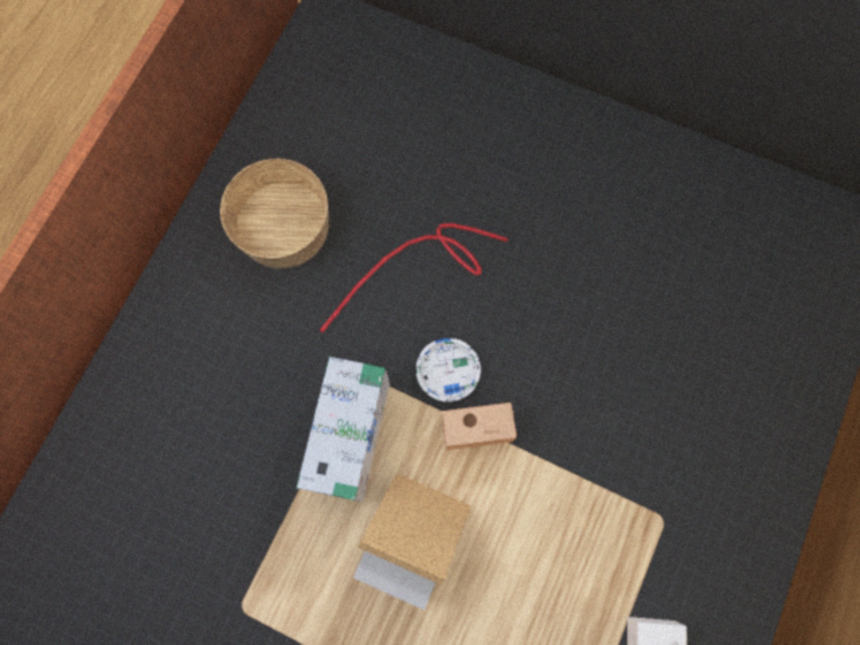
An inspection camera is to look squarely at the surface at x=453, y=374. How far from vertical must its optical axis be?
0°
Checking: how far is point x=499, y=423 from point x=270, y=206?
16.1in
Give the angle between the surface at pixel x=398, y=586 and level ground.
0°
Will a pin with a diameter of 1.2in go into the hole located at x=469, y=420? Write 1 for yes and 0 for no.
0
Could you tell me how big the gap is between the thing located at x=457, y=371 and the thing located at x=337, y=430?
1.3in
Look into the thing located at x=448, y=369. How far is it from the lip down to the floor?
0.4in
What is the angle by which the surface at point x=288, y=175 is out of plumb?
7°
